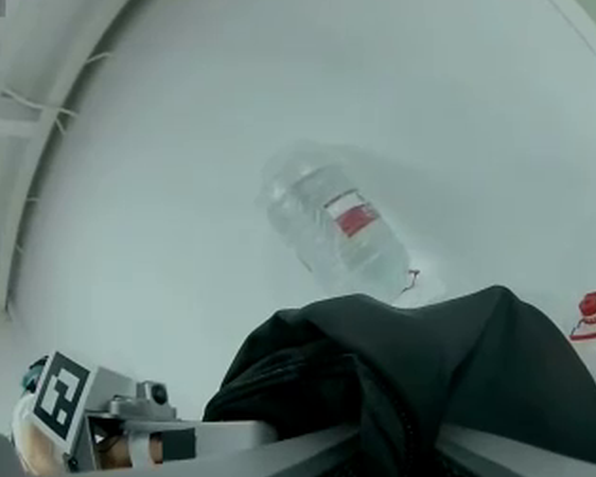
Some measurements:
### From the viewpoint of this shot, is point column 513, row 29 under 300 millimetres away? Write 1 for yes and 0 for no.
0

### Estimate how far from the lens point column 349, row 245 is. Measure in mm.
approx. 694 millimetres

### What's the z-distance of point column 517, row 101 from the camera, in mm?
approx. 680 millimetres

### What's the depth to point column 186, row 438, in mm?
approx. 164 millimetres

